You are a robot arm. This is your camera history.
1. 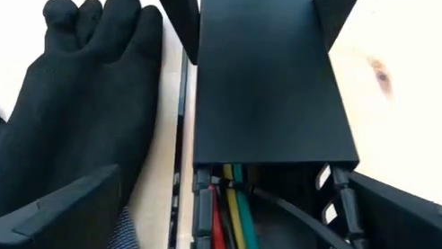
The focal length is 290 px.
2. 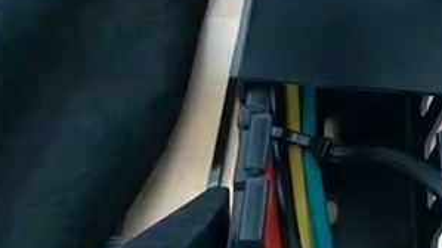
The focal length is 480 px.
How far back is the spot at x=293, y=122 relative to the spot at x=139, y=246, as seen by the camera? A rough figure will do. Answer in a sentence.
My estimate is 33 mm.
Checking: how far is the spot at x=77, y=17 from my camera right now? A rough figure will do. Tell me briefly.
160 mm or so.
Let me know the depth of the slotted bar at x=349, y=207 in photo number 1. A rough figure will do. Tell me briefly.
Roughly 89 mm from the viewpoint.
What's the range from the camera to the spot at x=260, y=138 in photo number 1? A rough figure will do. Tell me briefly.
Around 92 mm.
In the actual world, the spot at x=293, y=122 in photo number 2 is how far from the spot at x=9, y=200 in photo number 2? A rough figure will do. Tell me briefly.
Best guess: 74 mm.
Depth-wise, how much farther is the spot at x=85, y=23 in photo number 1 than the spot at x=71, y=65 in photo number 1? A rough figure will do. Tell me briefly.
29 mm.
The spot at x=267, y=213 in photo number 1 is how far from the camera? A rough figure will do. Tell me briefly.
About 116 mm.
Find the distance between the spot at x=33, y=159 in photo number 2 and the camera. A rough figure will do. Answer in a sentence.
Its depth is about 135 mm.
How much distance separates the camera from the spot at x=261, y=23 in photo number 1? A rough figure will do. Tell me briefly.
About 124 mm.
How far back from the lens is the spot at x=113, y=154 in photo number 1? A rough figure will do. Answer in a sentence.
It's about 134 mm away.
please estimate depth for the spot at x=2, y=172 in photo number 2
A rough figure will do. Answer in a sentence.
That's 134 mm.
